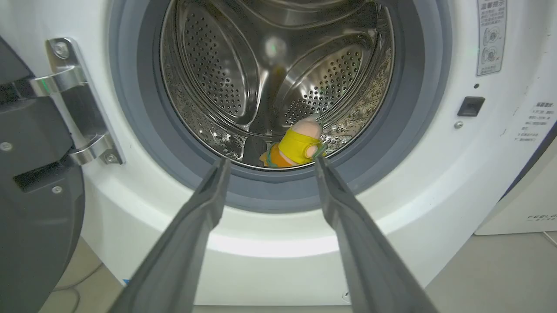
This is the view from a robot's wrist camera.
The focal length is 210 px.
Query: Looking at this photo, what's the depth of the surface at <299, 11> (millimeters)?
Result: 483mm.
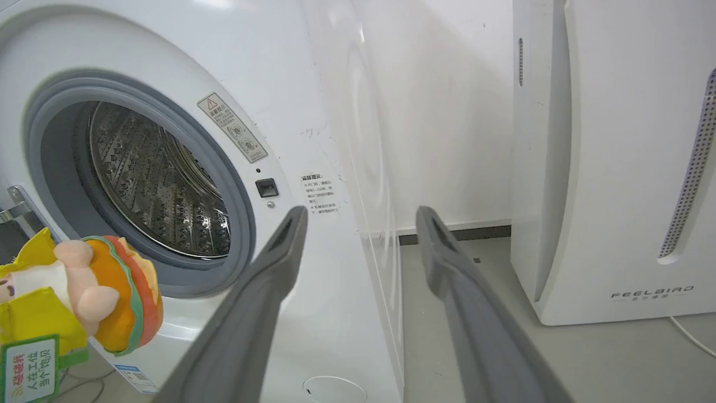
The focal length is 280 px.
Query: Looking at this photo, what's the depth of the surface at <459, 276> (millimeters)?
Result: 80mm.
